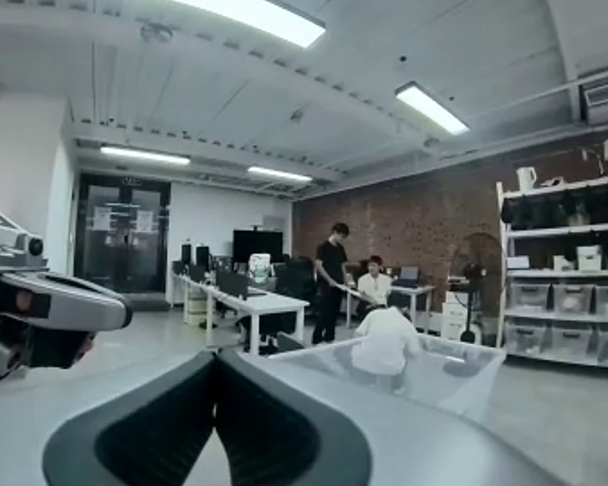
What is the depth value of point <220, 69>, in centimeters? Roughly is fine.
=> It's about 193 cm away.
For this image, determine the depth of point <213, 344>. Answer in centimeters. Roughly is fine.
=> Around 335 cm.
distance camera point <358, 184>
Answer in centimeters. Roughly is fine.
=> Around 545 cm.
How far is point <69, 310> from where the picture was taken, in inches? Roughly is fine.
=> The depth is 6 in.
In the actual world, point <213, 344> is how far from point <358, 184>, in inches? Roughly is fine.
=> The distance is about 157 in.
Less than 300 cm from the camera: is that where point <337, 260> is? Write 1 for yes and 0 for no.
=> 0
